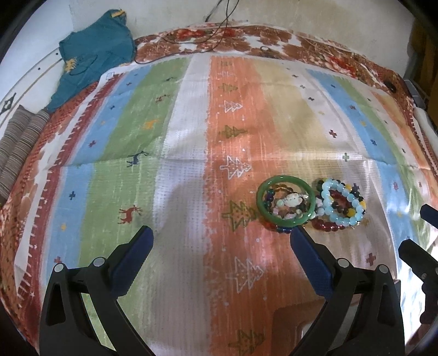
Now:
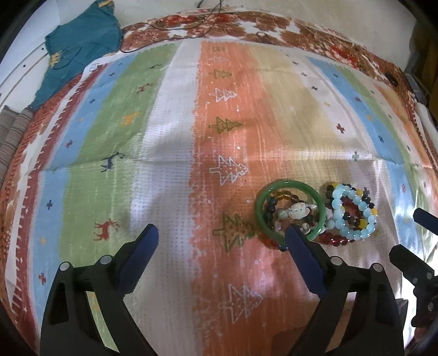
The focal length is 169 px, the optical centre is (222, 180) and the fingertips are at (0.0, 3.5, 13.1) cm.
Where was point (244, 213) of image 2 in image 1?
[248, 201]
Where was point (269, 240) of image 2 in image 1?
[268, 223]
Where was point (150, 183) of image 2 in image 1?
[171, 176]
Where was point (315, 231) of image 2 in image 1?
[306, 215]
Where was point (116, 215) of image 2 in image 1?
[140, 202]
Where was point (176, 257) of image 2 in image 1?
[191, 234]
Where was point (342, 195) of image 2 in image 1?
[331, 187]
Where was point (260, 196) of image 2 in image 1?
[261, 188]
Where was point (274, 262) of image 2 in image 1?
[273, 242]
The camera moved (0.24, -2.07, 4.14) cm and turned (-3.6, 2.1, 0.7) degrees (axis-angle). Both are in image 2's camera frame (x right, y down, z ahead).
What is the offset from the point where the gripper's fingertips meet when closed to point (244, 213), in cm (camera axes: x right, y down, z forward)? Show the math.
Match in image 1: (248, 201)
Lens distortion: small
With the camera's turn undone = (248, 201) rotated by (3.6, -2.1, -0.7) degrees = (242, 190)
Shift in y = 190 − 213 = -23 px
Pixels from centre = 190 − 180 = 10 px
Depth = (focal length × move down − pixels from centre × move ahead) ÷ shift = (169 × (-2.07) − 10 × 4.14) ÷ (-23) = (-349.83 − 41.4) ÷ (-23) = -391.23 ÷ (-23) = 17.0 cm
Right of the camera = (x − centre x) × depth ÷ focal length = (244 − 222) × 17.0 ÷ 169 = 2.2 cm
Down from the camera = (y − centre y) × depth ÷ focal length = (213 − 180) × 17.0 ÷ 169 = 3.3 cm
Offset = (right, down, depth) − fingertips = (2.2, 3.3, 17.0) − (0.0, 3.5, 13.1) = (2.2, -0.2, 3.9) cm
Between the fingers? no
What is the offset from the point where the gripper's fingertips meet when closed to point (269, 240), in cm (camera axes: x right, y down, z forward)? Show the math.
Match in image 1: (268, 223)
Lens distortion: too large to triangulate
Depth ≈ 15.2 cm
Right of the camera ≈ 4.6 cm
Down from the camera ≈ 5.8 cm
Offset = (right, down, depth) − fingertips = (4.6, 5.8, 15.2) − (0.0, 3.5, 13.1) = (4.6, 2.3, 2.1) cm
Between the fingers? no
